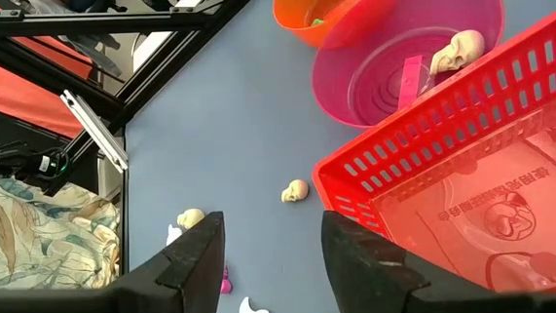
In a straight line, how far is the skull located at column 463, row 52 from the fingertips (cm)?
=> 19.1
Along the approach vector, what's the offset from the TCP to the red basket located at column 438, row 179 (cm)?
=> 9.4
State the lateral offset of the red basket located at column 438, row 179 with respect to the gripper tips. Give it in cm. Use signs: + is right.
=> +11.6
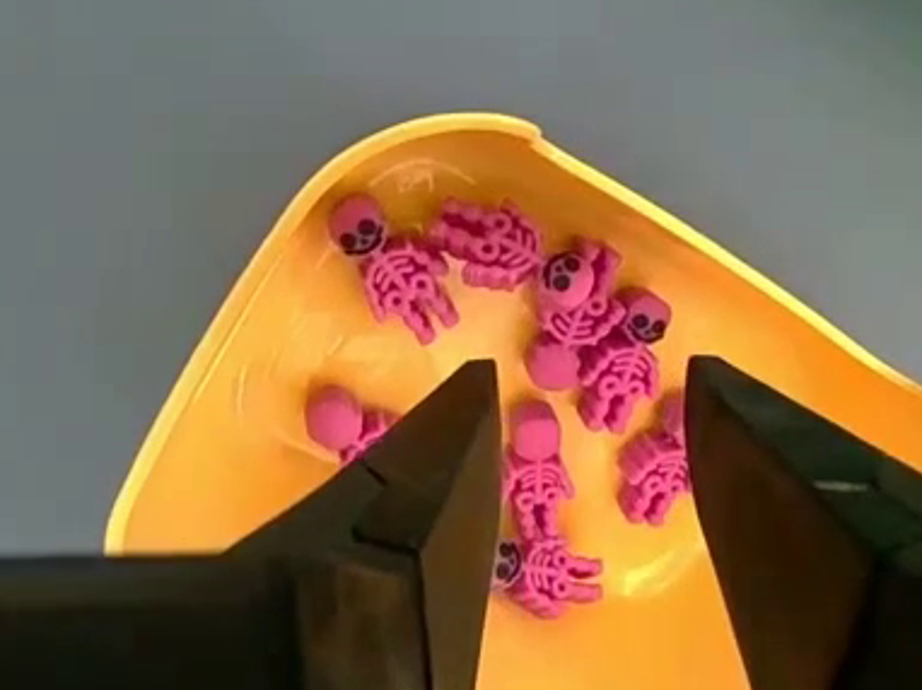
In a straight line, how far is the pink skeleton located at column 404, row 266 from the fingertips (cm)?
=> 6.4
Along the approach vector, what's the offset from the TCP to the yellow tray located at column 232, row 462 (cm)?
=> 4.1
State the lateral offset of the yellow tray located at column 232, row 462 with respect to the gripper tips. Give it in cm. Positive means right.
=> -6.8
